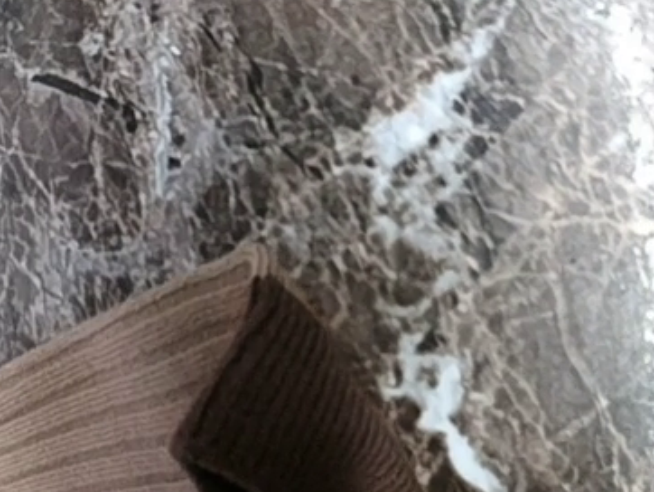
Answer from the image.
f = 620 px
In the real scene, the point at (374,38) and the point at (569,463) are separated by 7 centimetres, point to point.
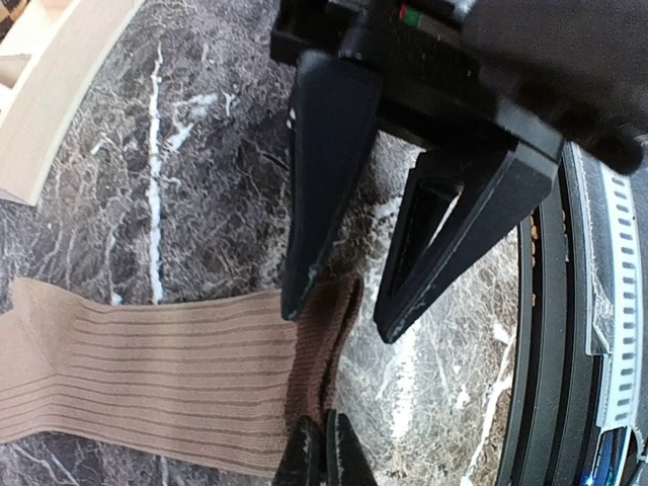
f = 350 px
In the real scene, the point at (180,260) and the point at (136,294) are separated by 3 centimetres, point to point.
